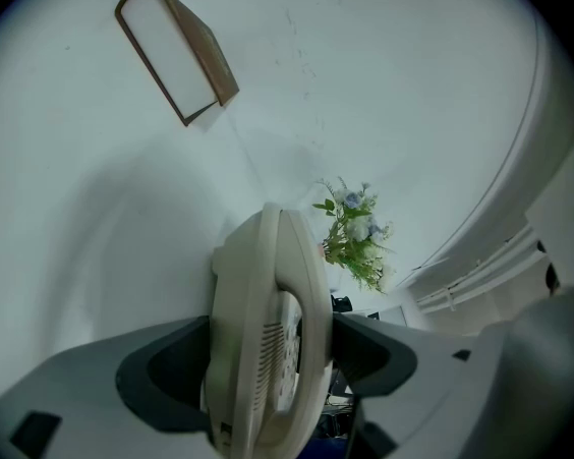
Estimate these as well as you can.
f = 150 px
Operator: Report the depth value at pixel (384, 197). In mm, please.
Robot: Somewhere near 573 millimeters.
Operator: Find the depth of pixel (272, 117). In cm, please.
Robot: Somewhere near 31.6 centimeters.
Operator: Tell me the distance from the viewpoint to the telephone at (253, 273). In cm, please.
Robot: Roughly 7.8 centimeters from the viewpoint.
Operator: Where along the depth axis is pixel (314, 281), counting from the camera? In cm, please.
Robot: 7.6 centimeters.
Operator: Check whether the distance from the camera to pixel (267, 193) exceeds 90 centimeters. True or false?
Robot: false
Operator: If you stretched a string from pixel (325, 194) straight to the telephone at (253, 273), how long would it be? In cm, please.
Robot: Estimated: 49.1 centimeters.
